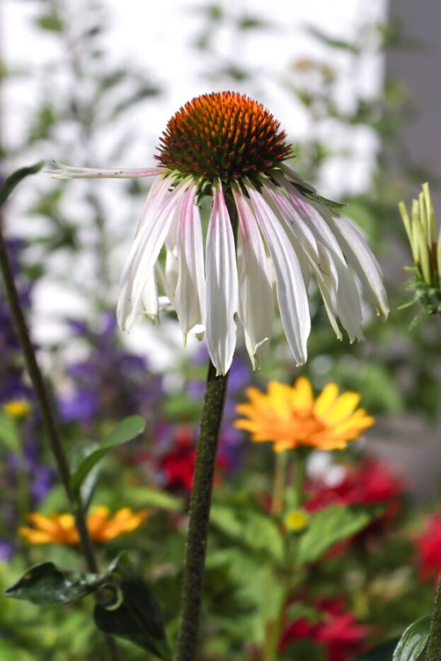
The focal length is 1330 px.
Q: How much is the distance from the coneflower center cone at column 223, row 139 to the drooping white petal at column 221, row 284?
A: Between the coneflower center cone at column 223, row 139 and the drooping white petal at column 221, row 284, the distance is 0.058 m.
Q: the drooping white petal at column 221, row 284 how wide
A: The drooping white petal at column 221, row 284 is roughly 0.007 m across.
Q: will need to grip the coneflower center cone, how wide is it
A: For the coneflower center cone, the width is 0.035 m.
